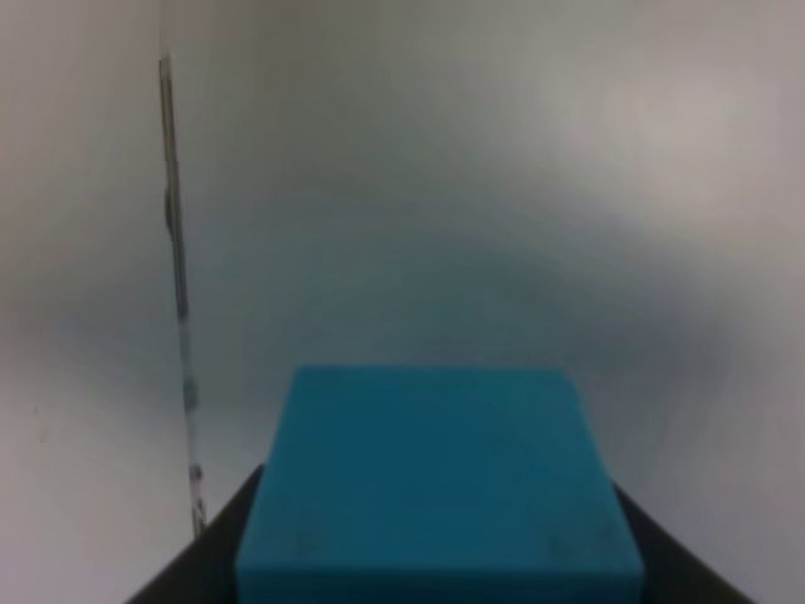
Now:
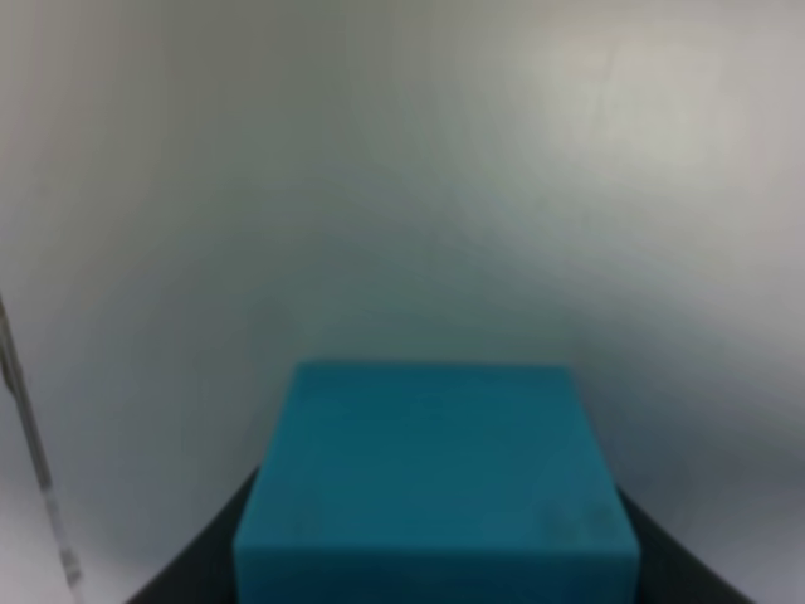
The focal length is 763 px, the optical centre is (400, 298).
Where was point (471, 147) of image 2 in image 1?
[555, 67]
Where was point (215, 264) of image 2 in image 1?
[344, 145]
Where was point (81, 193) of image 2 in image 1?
[252, 77]
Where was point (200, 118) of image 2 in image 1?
[354, 26]
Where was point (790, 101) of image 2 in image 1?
[794, 53]
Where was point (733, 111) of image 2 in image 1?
[753, 57]
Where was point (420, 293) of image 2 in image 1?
[500, 182]
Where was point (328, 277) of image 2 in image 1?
[430, 163]
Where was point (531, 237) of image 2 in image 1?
[591, 143]
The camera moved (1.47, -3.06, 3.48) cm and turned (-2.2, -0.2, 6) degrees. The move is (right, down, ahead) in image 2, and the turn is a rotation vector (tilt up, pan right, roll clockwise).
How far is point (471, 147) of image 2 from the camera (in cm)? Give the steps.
In image 1: (555, 67)
Lens distortion: small
Without the rotation = (555, 67) rotated by (2.2, 0.2, -6) degrees = (533, 19)
Shift in y = 19 - 147 = -128 px
Pixels from centre = 19 - 298 = -279 px
Depth = (focal length × move down - pixels from centre × move ahead) / shift = (763 × (-3.06) - (-279) × 3.48) / (-128) = (-2334.78 - (-970.92)) / (-128) = -1363.86 / (-128) = 10.7 cm
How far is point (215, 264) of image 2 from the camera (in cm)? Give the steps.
In image 1: (344, 145)
Lens distortion: small
Without the rotation = (344, 145) rotated by (2.2, 0.2, -6) degrees = (329, 121)
Shift in y = 121 - 264 = -143 px
Pixels from centre = 121 - 298 = -177 px
Depth = (focal length × move down - pixels from centre × move ahead) / shift = (763 × (-3.06) - (-177) × 3.48) / (-143) = (-2334.78 - (-615.96)) / (-143) = -1718.82 / (-143) = 12.0 cm
